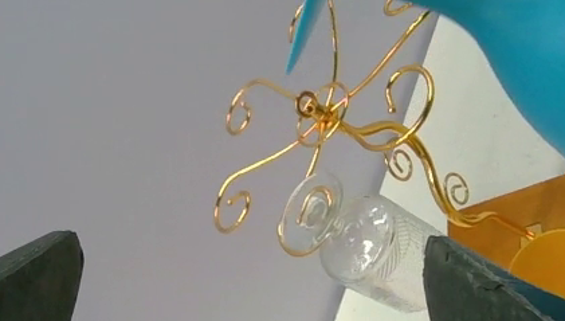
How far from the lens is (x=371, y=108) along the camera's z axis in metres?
0.878

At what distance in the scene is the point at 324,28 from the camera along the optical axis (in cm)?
81.9

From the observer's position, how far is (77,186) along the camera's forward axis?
2.082 ft

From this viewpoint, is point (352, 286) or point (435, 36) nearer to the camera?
point (352, 286)

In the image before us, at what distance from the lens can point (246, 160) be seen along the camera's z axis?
29.84 inches

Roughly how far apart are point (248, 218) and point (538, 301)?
2.211 ft

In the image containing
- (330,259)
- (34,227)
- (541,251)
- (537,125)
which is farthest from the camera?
(34,227)

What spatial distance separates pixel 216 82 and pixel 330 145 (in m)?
0.204

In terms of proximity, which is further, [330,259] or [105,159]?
[105,159]

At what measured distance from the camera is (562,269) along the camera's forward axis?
0.439 meters

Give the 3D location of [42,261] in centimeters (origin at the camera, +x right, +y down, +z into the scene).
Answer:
(-5.2, 2.2, 12.3)

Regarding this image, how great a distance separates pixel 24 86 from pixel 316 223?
0.385 m

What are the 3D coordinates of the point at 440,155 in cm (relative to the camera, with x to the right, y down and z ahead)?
(21.6, -0.7, 79.8)

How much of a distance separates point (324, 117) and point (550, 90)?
277 mm

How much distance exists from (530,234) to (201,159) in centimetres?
38.4

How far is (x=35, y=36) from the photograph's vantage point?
60.4cm

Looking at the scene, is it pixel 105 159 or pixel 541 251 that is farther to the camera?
pixel 105 159

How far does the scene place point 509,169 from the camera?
2.288 feet

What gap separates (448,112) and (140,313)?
1.619 ft

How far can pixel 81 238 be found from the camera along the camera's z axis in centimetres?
63.8

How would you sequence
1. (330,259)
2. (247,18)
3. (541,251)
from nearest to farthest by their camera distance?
1. (330,259)
2. (541,251)
3. (247,18)

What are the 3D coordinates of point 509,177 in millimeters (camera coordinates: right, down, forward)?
(269, 21, 692)

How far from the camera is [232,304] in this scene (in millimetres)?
750
